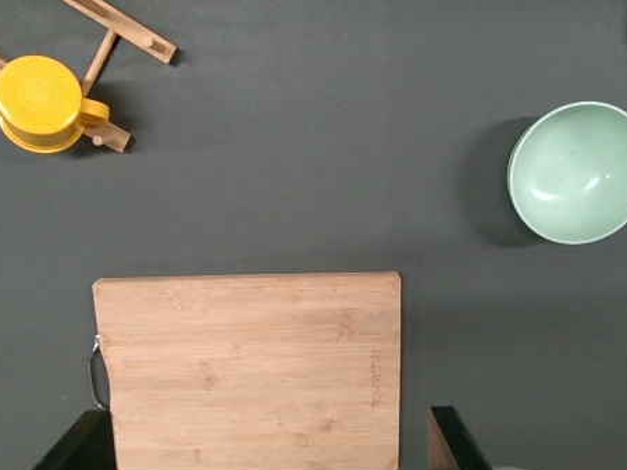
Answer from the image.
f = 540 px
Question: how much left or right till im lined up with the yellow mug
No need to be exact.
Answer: 0.21 m left

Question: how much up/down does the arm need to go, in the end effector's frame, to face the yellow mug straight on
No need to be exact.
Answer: 0.15 m up

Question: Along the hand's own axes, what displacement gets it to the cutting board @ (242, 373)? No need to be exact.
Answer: 0.06 m left, 0.12 m down, 0.42 m forward

